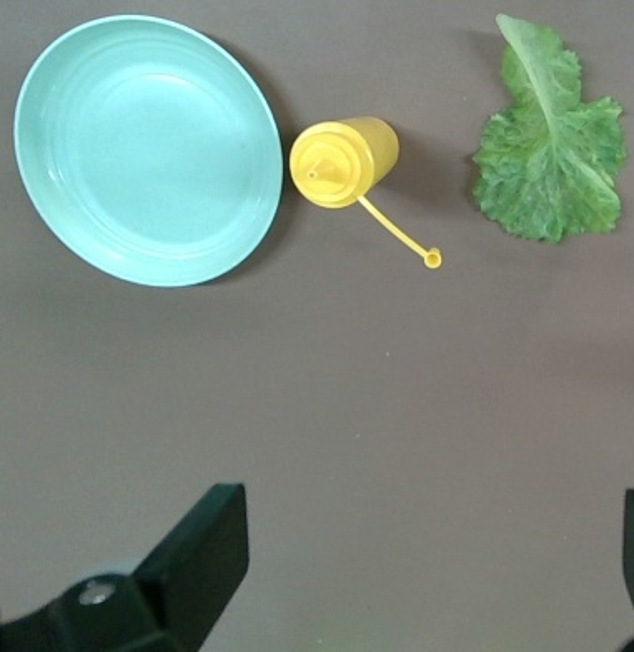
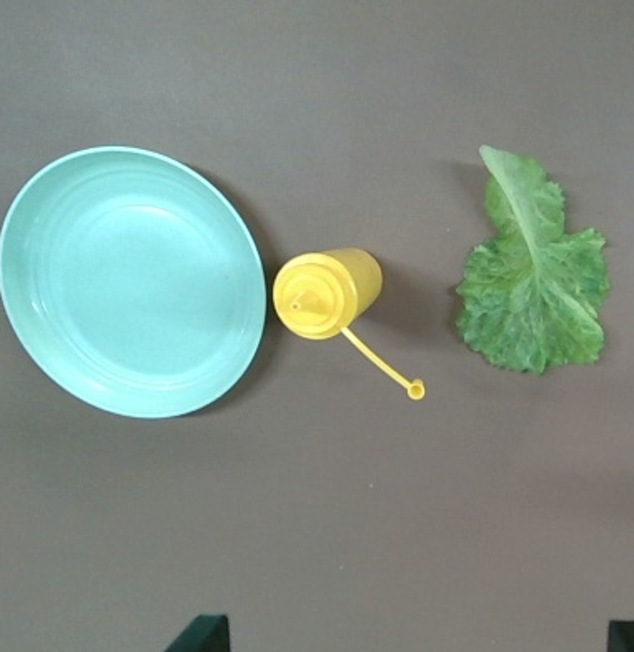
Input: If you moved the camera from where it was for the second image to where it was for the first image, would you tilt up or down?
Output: down
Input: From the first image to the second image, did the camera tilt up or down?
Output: up
